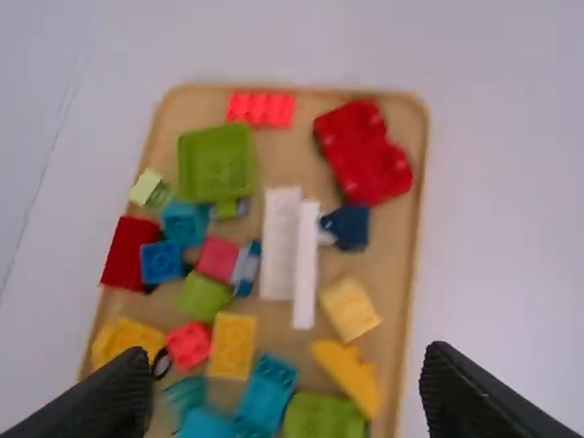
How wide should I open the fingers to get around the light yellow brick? 3.6 centimetres
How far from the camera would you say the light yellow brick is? 31.1 centimetres
